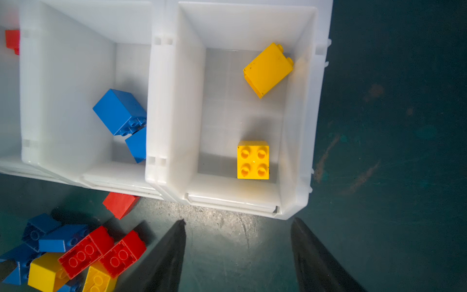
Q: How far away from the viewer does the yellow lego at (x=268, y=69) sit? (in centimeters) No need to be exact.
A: Its depth is about 16 cm.
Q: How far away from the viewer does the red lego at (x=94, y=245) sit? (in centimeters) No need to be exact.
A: Its depth is about 22 cm.
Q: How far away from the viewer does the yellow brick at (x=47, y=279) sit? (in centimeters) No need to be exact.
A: Its depth is about 22 cm.
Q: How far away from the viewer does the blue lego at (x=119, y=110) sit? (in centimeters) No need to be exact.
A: Its depth is about 18 cm.
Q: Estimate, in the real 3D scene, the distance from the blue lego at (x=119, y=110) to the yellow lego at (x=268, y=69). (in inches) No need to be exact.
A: Roughly 7 in.
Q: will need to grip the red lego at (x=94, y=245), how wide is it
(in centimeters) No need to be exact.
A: It measures about 3 cm.
